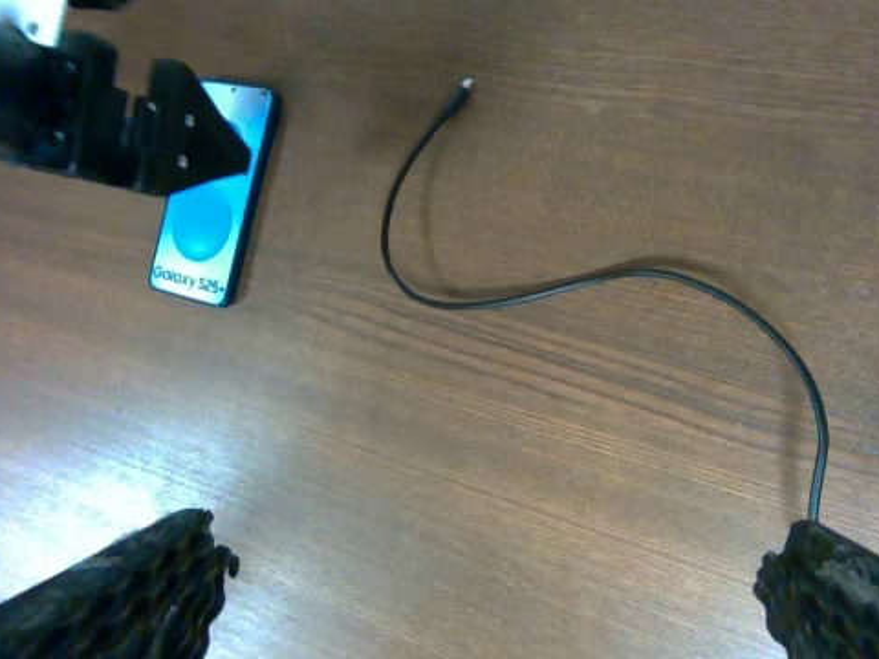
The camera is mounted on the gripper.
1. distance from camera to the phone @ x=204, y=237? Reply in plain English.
Approximately 42.5 centimetres.
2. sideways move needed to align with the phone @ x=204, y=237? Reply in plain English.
Just about 21.6 centimetres to the left.
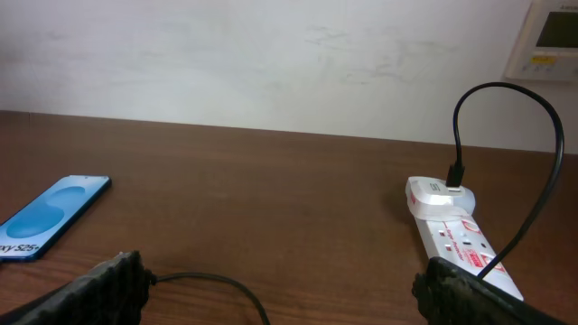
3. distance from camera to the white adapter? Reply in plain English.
Approximately 33.6 centimetres.
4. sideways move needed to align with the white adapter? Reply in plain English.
Just about 17.6 centimetres to the right.
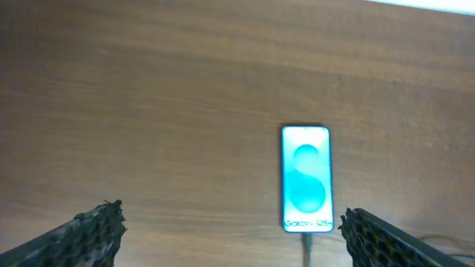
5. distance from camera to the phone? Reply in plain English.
Approximately 36.2 centimetres.
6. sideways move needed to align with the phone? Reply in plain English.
Just about 10.5 centimetres to the right.
